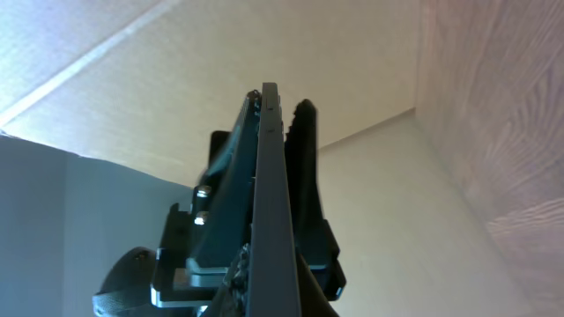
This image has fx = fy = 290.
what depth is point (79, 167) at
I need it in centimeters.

225.5 centimeters

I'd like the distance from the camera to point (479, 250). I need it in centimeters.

75.2 centimeters

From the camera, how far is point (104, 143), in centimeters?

59.1 centimeters

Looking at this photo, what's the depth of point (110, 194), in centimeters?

213.9 centimeters

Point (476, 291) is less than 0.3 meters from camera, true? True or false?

False

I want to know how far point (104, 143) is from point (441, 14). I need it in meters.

0.679 meters

